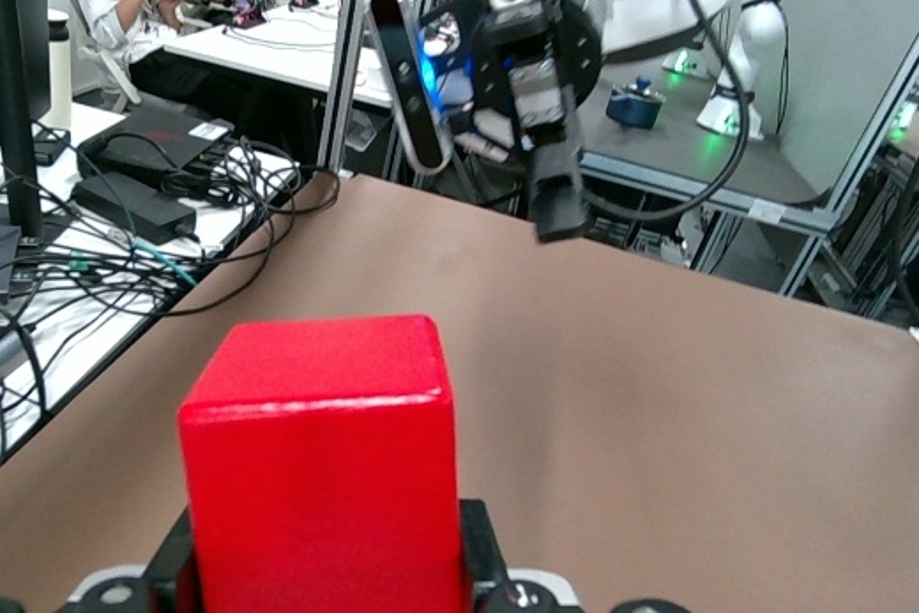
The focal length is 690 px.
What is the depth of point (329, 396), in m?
0.12
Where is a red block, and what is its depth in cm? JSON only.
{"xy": [317, 421], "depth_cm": 12.0}
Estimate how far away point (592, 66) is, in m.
0.40
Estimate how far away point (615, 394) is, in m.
0.91
